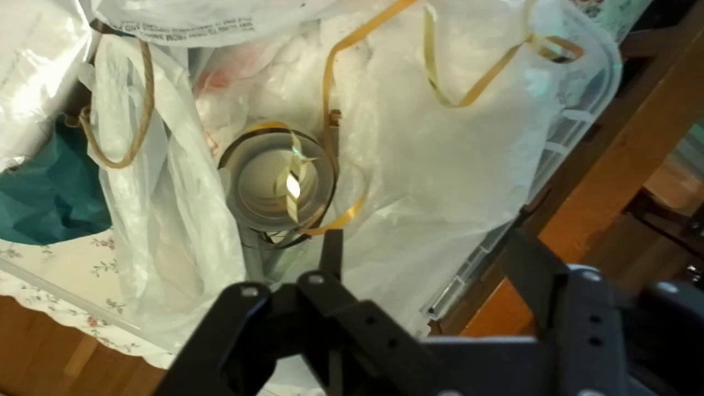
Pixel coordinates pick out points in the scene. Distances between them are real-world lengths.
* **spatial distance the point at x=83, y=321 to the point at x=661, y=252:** 1916 millimetres
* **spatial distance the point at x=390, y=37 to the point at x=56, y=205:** 267 millimetres
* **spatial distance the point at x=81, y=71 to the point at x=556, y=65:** 302 millimetres
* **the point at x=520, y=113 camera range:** 253 millimetres
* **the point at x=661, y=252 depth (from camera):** 1613 millimetres
